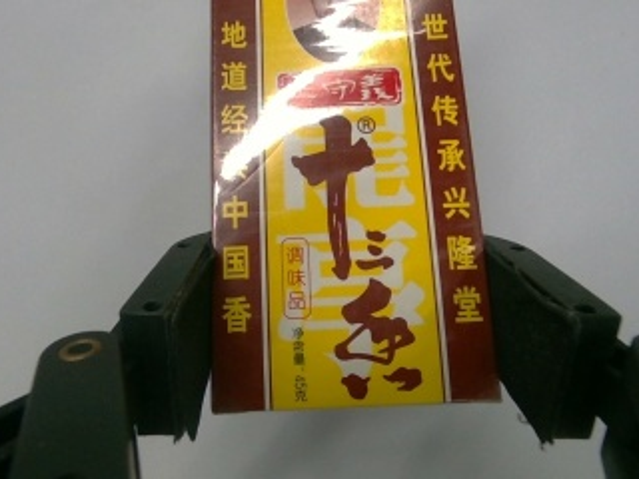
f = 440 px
farther from lens, the point at 606,378 or the point at 438,180:
the point at 438,180
camera depth of the slim yellow-and-maroon cardboard seasoning box at 346,200:
8.5 centimeters
the point at 446,106 depth value:
9.0 centimeters
the point at 218,196 z-depth:
8.5 centimeters
distance from camera to the point at 258,128:
8.8 centimeters
the point at 274,326 depth (from camera):
8.0 centimeters
the point at 394,378 distance from viewpoint:
7.8 centimeters
